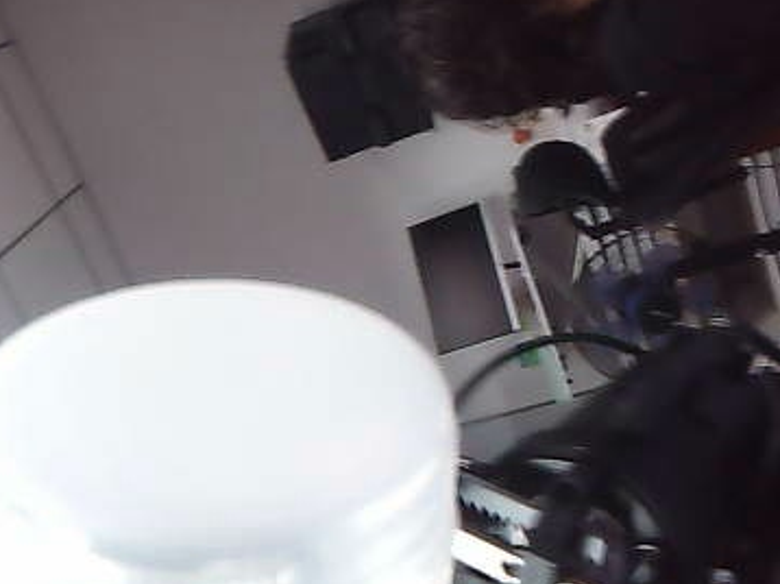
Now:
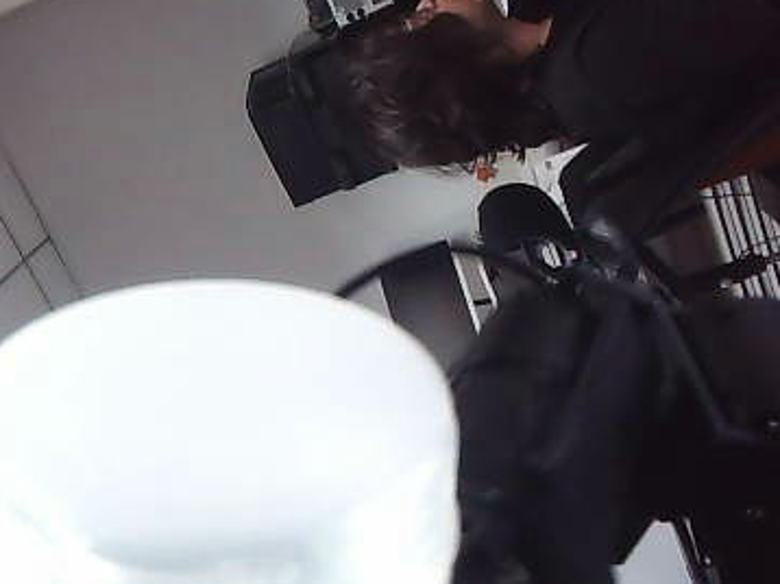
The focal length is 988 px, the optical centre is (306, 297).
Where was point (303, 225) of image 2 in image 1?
[336, 182]
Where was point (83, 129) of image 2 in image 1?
[121, 77]
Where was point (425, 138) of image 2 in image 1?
[470, 90]
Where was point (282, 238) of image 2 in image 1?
[312, 197]
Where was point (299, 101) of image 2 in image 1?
[338, 54]
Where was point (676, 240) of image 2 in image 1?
[711, 208]
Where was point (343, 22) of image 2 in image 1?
out of view
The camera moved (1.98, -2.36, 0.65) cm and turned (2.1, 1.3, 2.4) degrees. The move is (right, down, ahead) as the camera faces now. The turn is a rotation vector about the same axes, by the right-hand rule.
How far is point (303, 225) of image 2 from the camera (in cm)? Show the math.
Match in image 1: (336, 182)
Lens distortion: small
Corrected for the turn = (336, 182) rotated by (-2.1, -1.3, -2.4) degrees = (309, 218)
Parallax in y = 218 − 225 = -7 px, too small to triangulate
Depth ≈ 295.5 cm
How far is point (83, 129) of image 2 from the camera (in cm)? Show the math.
Match in image 1: (121, 77)
Lens distortion: small
Corrected for the turn = (121, 77) rotated by (-2.1, -1.3, -2.4) degrees = (91, 122)
Parallax in x = 91 − 83 = 8 px, too small to triangulate
Depth ≈ 292.7 cm
